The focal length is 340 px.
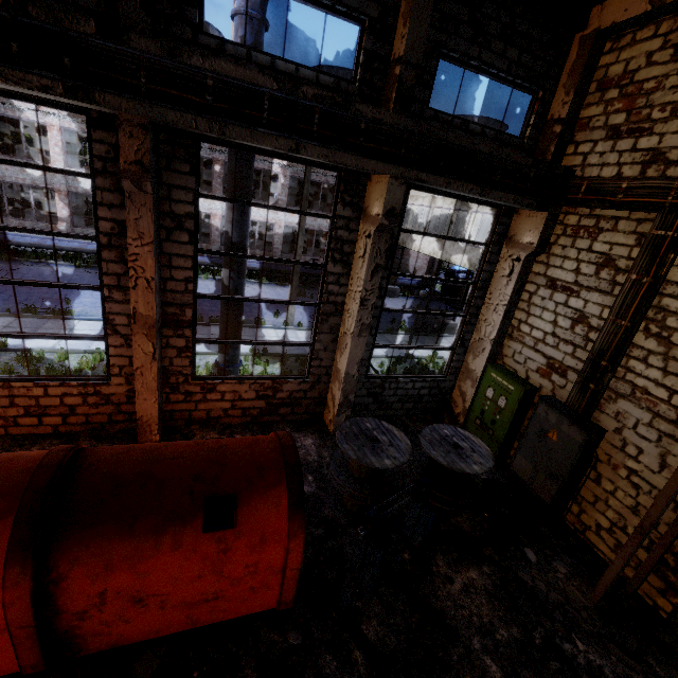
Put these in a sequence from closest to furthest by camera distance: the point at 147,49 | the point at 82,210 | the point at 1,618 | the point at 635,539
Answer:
the point at 1,618
the point at 147,49
the point at 635,539
the point at 82,210

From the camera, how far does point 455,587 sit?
593cm

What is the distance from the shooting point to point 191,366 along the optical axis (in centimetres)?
786

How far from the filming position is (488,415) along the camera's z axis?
30.8 ft

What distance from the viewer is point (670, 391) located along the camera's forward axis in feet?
20.2

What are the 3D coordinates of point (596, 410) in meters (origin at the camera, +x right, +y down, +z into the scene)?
(5.56, 1.54, 7.30)

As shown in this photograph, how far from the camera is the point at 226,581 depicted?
14.8 ft

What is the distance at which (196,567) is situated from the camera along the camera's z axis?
4250 mm

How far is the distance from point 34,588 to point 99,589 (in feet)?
1.99

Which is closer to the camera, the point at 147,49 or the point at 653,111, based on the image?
the point at 147,49

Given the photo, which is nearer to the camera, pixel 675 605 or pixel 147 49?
pixel 147 49

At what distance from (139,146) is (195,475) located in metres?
4.93

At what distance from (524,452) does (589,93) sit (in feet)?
27.7

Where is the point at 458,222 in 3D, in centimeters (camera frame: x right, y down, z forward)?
(1797, -1749, 5112)

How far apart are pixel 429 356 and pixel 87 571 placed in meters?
14.5

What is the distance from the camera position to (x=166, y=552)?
4105mm

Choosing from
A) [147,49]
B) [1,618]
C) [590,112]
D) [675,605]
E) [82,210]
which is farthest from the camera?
[82,210]

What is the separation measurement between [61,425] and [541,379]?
11.3m

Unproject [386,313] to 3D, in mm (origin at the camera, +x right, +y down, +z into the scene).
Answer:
(3214, -1769, 23109)

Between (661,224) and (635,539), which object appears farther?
(661,224)

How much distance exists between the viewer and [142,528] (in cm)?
406

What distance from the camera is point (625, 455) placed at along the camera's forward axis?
6.78 meters

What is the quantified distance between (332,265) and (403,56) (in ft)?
13.5
